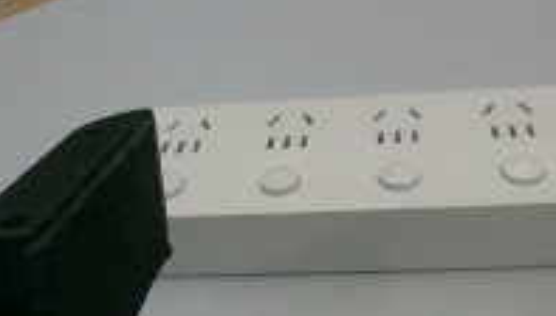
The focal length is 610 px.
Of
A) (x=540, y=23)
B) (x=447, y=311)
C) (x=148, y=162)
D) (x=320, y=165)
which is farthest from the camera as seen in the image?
(x=540, y=23)

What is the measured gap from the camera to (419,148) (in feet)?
0.723

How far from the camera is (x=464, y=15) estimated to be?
35.6 centimetres

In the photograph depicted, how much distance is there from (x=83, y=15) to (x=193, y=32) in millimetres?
95

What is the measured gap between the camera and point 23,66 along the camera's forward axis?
15.54 inches

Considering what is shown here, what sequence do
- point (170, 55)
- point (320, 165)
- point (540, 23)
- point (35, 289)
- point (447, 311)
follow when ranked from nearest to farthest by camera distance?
point (35, 289)
point (447, 311)
point (320, 165)
point (540, 23)
point (170, 55)

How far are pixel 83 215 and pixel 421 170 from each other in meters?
0.150

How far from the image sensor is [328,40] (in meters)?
0.357

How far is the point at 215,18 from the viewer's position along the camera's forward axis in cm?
40.6

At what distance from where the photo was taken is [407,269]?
0.214 meters

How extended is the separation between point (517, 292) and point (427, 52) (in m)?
0.167

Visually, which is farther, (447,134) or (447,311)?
(447,134)

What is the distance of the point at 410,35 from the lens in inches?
13.70

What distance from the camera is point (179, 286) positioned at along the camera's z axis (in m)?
0.231

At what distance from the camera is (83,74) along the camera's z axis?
37.4cm

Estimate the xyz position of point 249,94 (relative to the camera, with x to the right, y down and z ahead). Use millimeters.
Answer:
(-14, -33, 325)

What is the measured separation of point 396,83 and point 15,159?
19.2 cm

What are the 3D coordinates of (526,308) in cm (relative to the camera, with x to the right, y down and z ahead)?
(8.2, 5.0, 19.3)

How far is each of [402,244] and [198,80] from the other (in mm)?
178

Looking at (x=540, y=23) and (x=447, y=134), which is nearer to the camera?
(x=447, y=134)

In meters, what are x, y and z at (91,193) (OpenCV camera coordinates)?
(-0.024, 0.005, 0.085)

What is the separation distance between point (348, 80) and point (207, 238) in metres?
0.138

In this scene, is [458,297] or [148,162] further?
[458,297]
